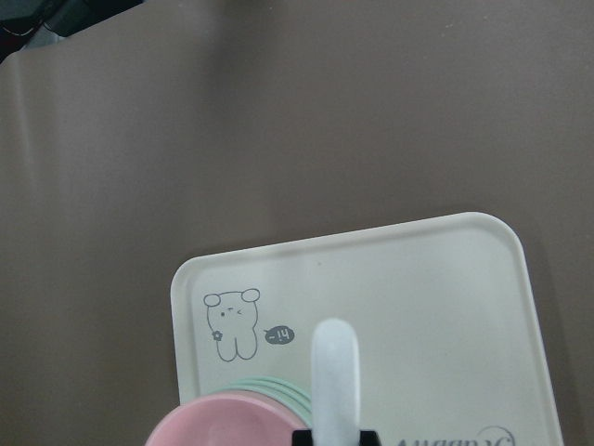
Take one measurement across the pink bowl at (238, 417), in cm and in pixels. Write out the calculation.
True span ≈ 9.1 cm
Edges: (163, 418), (299, 418)
Apparent span = 299 - 163 = 136 px
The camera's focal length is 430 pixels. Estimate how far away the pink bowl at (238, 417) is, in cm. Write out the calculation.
Depth = focal length * true span / apparent span = 430 * 9.1 / 136 = 28.8 cm
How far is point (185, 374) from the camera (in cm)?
40.8
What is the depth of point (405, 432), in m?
0.333
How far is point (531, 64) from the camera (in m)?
0.326
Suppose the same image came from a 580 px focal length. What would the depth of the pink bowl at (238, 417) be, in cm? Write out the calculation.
Depth = focal length * true span / apparent span = 580 * 9.1 / 136 = 38.8 cm
